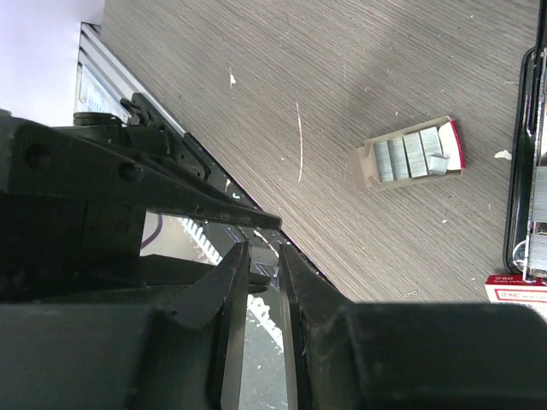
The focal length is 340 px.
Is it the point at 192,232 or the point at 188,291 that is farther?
the point at 192,232

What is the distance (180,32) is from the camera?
16.78 inches

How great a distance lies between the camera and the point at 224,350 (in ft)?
0.218

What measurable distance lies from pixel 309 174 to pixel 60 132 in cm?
25.9

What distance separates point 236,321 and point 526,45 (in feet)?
0.820

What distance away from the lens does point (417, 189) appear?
0.274 metres

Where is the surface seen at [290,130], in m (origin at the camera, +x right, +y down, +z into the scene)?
(0.022, -0.081, 0.346)

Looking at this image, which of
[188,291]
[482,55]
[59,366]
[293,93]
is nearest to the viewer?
[59,366]

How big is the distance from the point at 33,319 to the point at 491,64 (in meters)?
0.281

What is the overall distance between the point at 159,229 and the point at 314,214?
0.317 metres

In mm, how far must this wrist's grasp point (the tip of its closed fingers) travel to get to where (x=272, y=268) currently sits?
258

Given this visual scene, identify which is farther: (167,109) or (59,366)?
(167,109)

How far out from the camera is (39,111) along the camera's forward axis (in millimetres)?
645

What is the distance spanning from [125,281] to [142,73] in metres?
0.448

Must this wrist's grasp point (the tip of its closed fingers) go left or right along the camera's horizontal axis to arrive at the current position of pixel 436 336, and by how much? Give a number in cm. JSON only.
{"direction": "right", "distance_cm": 1.8}

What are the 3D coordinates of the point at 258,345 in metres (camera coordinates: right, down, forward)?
(-0.014, 0.184, 0.451)

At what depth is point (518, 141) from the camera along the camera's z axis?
0.218 m

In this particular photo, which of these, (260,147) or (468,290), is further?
(260,147)

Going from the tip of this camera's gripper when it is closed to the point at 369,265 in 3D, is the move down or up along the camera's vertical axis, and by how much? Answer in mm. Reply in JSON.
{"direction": "down", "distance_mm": 36}

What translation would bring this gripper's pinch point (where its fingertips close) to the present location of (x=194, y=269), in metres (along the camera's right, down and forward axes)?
(-0.038, 0.015, 0.030)

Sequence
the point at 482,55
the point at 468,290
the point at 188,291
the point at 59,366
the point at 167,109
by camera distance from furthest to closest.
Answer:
the point at 167,109 > the point at 468,290 > the point at 482,55 > the point at 188,291 > the point at 59,366

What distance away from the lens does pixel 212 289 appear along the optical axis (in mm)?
91

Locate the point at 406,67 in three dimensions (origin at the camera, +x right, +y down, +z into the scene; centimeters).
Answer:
(10.7, -11.0, 26.0)

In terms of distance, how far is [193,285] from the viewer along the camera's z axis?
0.095 m

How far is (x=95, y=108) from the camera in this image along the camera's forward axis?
618 mm

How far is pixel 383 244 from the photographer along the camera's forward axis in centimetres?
30.5

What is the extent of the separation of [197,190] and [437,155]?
19.2cm
